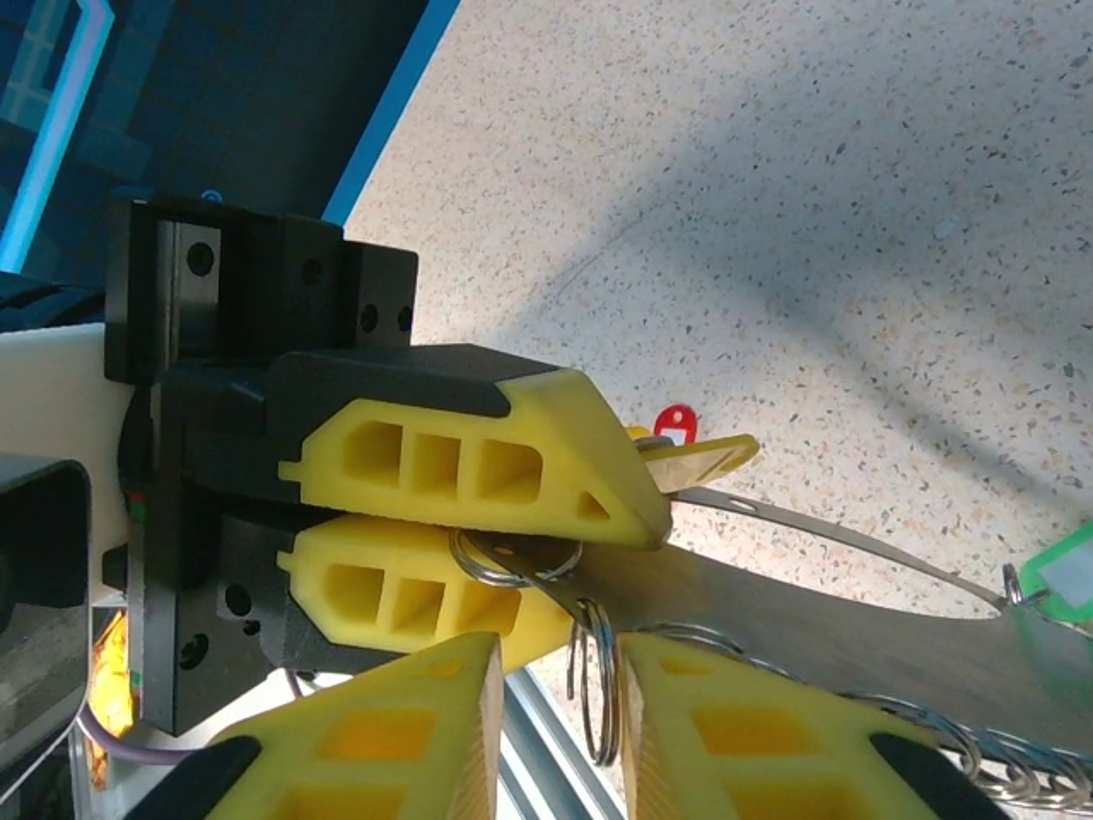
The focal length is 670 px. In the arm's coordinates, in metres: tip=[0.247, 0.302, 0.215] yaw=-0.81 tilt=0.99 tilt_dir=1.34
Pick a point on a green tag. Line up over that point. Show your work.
Green tag: pixel (1063, 573)
Where the gripper would land: (921, 643)
Offset right in the picture: about 0.046 m
Offset up in the picture: about 0.022 m
Picture right, in the arm's axes = (cos(yaw), sin(yaw)) = (cos(-0.81), sin(-0.81)) = (0.689, -0.724)
Picture up, in the arm's axes = (-sin(yaw), cos(yaw)) = (0.724, 0.689)
Move = offset right * picture right + offset up * picture up = 0.046 * (0.689, -0.724) + 0.022 * (0.724, 0.689) = (0.048, -0.018) m
Target = tip + move = (0.247, 0.302) + (0.048, -0.018) = (0.295, 0.284) m
Distance to move = sqrt(0.048^2 + (-0.018)^2) = 0.051 m
Lined up already (within 0.02 m)? 0.051 >= 0.02, so no
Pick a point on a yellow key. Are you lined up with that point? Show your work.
Yellow key: pixel (709, 458)
Where the gripper would land: (921, 643)
Offset right in the picture: about -0.007 m
Offset up in the picture: about 0.044 m
Picture right, in the arm's axes = (cos(yaw), sin(yaw)) = (cos(-0.81), sin(-0.81)) = (0.689, -0.724)
Picture up, in the arm's axes = (-sin(yaw), cos(yaw)) = (0.724, 0.689)
Move = offset right * picture right + offset up * picture up = -0.007 * (0.689, -0.724) + 0.044 * (0.724, 0.689) = (0.027, 0.035) m
Target = tip + move = (0.247, 0.302) + (0.027, 0.035) = (0.274, 0.337) m
Distance to move = sqrt(0.027^2 + 0.035^2) = 0.044 m
Lined up (within 0.02 m)? 0.044 >= 0.02, so no
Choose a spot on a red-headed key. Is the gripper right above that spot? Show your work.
Red-headed key: pixel (675, 422)
Where the gripper would land: (921, 643)
Offset right in the picture: about -0.093 m
Offset up in the picture: about 0.102 m
Picture right, in the arm's axes = (cos(yaw), sin(yaw)) = (cos(-0.81), sin(-0.81)) = (0.689, -0.724)
Picture up, in the arm's axes = (-sin(yaw), cos(yaw)) = (0.724, 0.689)
Move = offset right * picture right + offset up * picture up = -0.093 * (0.689, -0.724) + 0.102 * (0.724, 0.689) = (0.010, 0.138) m
Target = tip + move = (0.247, 0.302) + (0.010, 0.138) = (0.257, 0.440) m
Distance to move = sqrt(0.010^2 + 0.138^2) = 0.138 m
Lined up (within 0.02 m)? 0.138 >= 0.02, so no
